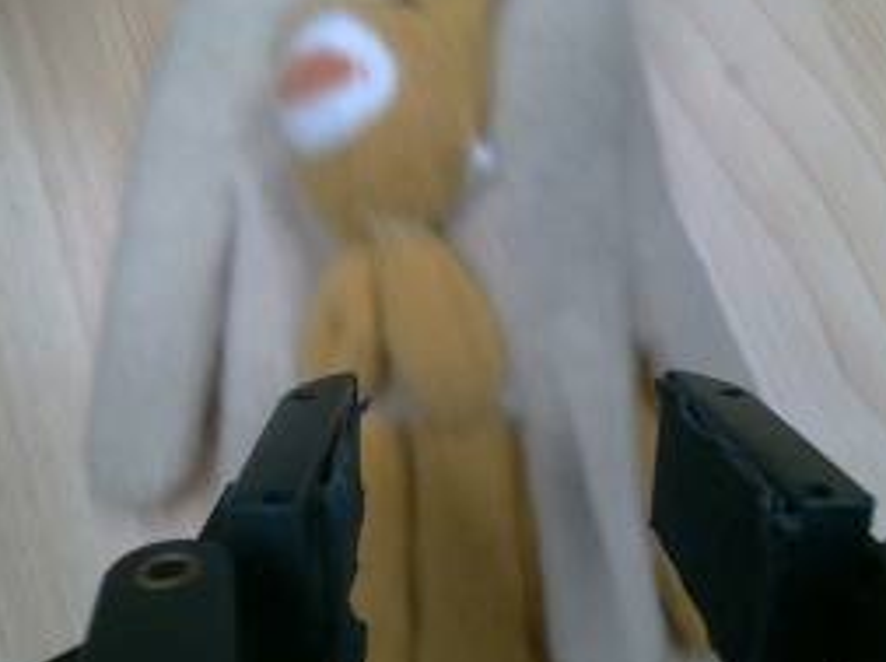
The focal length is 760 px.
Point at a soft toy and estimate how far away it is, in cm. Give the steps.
Pixel: (502, 299)
Opposite edges: (96, 373), (744, 373)
Size in the image = 744 - 96 = 648 px
Physical size ≈ 12.9 cm
Depth = focal length × physical size / size in the image = 760 × 12.9 / 648 = 15.1 cm
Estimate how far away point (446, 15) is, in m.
0.14
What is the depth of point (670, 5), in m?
0.17
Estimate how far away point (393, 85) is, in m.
0.14
